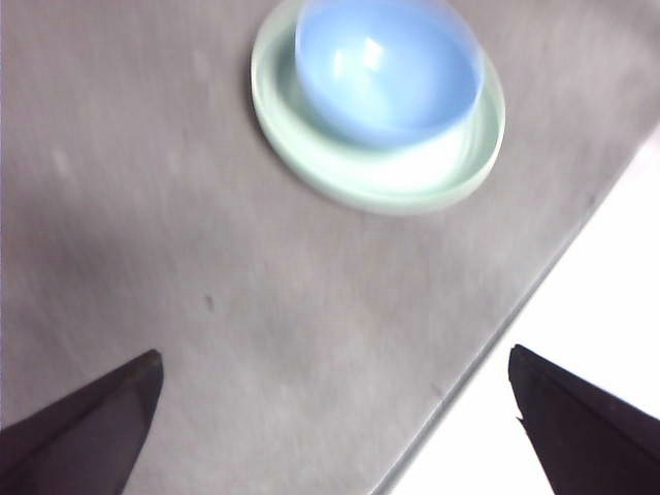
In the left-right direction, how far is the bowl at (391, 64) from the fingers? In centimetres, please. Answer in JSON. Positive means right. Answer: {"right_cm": 4.2}
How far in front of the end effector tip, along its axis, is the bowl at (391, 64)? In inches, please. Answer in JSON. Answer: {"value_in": 11.9}
